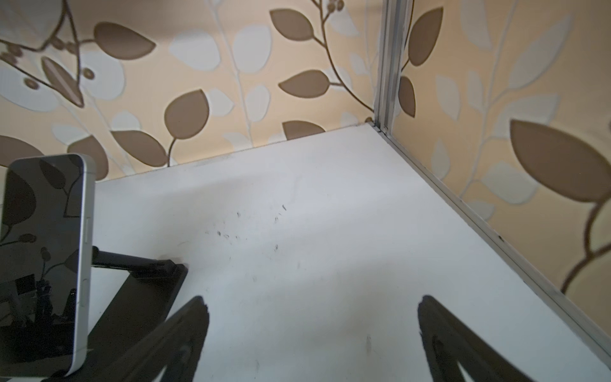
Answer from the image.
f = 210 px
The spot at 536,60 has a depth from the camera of 19.9 cm.
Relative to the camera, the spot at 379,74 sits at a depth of 44.2 cm.
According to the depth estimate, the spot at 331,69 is 48.7 cm from the camera.
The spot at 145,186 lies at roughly 42.7 cm from the camera.
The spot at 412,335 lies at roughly 19.7 cm from the camera.
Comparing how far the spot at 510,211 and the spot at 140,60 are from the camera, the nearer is the spot at 510,211.
